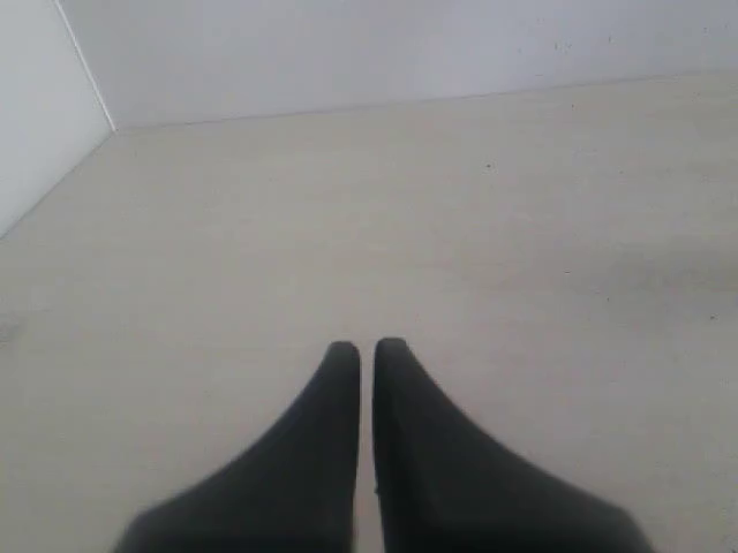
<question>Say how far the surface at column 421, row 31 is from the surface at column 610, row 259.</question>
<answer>I'd say 32.3 centimetres.</answer>
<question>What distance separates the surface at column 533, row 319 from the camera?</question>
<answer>The camera is 34.9 centimetres from the surface at column 533, row 319.</answer>
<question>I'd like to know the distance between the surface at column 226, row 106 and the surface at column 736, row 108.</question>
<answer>Roughly 52.2 centimetres.</answer>
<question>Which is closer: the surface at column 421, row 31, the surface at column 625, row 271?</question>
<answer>The surface at column 625, row 271 is closer to the camera.</answer>
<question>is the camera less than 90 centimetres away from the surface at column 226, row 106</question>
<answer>Yes</answer>
